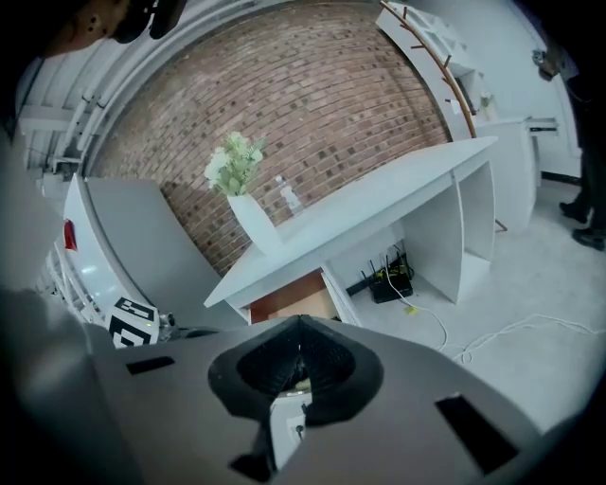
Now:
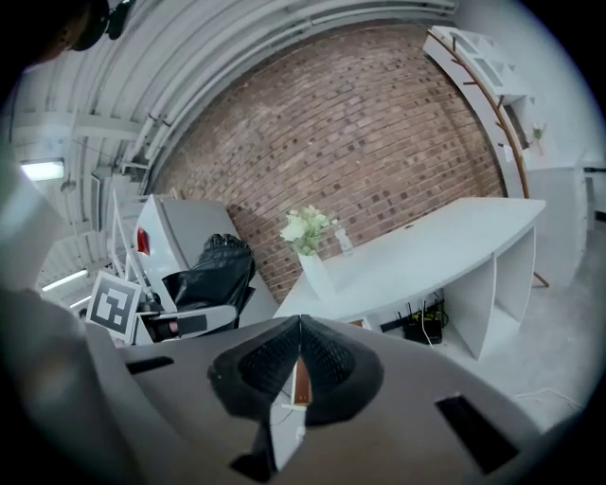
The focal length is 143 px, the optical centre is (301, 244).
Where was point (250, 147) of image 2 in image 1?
[185, 116]
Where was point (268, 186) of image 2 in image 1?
[204, 153]
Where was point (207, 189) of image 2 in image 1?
[140, 171]
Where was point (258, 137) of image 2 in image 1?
[194, 105]
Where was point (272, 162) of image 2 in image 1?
[208, 128]
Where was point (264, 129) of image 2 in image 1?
[201, 96]
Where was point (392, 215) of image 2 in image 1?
[341, 171]
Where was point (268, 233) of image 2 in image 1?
[207, 207]
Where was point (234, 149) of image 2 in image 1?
[168, 121]
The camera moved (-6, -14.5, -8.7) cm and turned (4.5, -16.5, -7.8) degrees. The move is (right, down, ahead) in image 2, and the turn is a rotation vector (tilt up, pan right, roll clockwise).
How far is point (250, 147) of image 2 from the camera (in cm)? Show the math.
In image 1: (185, 116)
Lens distortion: too large to triangulate
Depth by eye ~ 91.3 cm
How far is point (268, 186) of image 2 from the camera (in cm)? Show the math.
In image 1: (204, 153)
Lens distortion: too large to triangulate
Depth by eye ~ 95.3 cm
